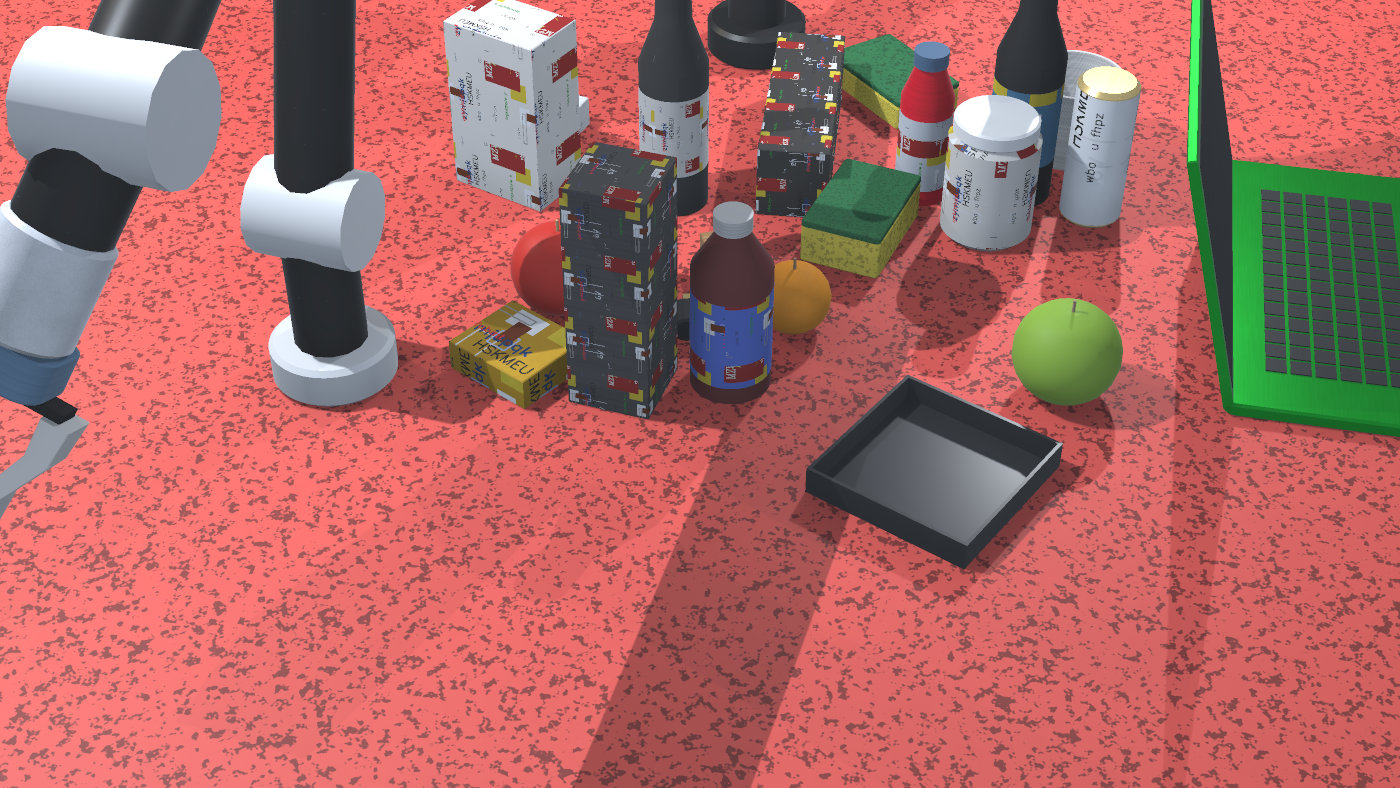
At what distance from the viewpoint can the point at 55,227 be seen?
3.306 ft

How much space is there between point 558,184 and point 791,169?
8.21 inches

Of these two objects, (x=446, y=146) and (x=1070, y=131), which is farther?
(x=446, y=146)

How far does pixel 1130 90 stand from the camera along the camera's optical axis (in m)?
1.623

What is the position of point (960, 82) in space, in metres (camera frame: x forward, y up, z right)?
(1.897, 0.302, 0.252)

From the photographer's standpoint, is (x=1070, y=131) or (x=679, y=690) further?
(x=1070, y=131)

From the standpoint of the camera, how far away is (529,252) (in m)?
1.560

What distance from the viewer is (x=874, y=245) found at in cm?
162.2

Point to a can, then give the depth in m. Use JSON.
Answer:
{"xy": [1099, 146], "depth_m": 1.648}

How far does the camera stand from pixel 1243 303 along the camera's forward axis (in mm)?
1599

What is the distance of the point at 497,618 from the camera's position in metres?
1.334

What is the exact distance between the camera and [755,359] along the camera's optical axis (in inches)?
58.81

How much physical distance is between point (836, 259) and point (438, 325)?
13.26 inches

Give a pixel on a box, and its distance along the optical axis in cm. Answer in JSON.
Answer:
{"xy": [799, 123], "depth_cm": 170.8}

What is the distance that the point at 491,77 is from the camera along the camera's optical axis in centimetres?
166.1

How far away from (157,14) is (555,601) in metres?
0.503

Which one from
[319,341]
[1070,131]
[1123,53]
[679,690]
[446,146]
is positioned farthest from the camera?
[1123,53]

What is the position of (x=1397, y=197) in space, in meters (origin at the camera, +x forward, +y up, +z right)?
(1.722, 0.173, 0.613)

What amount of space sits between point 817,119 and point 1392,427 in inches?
21.63
